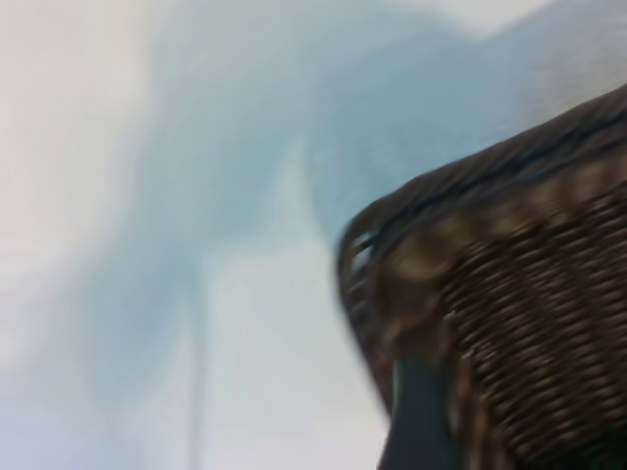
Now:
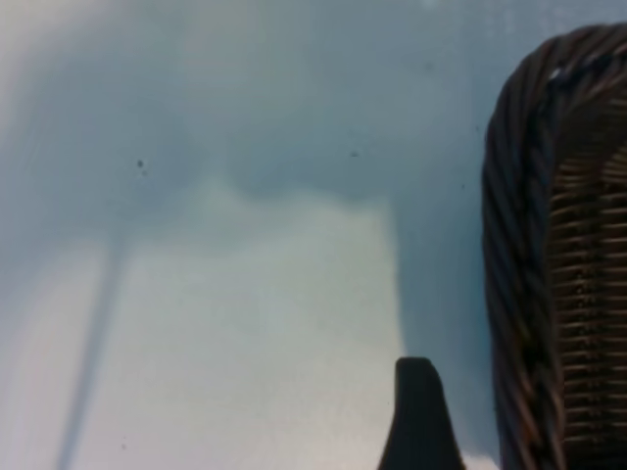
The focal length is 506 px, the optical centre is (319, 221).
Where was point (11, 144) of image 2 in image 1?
[42, 332]
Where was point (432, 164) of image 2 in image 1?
[328, 242]
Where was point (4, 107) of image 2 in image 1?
[29, 309]
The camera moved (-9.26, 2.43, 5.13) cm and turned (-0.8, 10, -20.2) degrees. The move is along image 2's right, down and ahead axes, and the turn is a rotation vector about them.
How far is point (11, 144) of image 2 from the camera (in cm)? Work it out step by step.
Match in image 1: (42, 332)
Lens distortion: small
With the camera's turn undone = (42, 332) rotated by (0.8, -10, 20.2) degrees = (-108, 206)
Parallax in x = -108 - 11 = -119 px
Pixels from centre = -108 - 319 = -427 px
Depth = (focal length · move right - pixels from centre · move ahead) / parallax = (506 · (-9.26) - (-427) · 5.13) / (-119) = (-4685.56 - (-2190.51)) / (-119) = -2495.05 / (-119) = 21.0 cm
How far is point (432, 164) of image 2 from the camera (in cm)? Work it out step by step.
Match in image 1: (328, 242)
Lens distortion: small
With the camera's turn undone = (328, 242) rotated by (0.8, -10, 20.2) degrees = (234, 222)
Parallax in x = 234 - 432 = -198 px
Pixels from centre = 234 - 319 = -85 px
Depth = (focal length · move right - pixels from centre · move ahead) / parallax = (506 · (-9.26) - (-85) · 5.13) / (-198) = (-4685.56 - (-436.05)) / (-198) = -4249.51 / (-198) = 21.5 cm
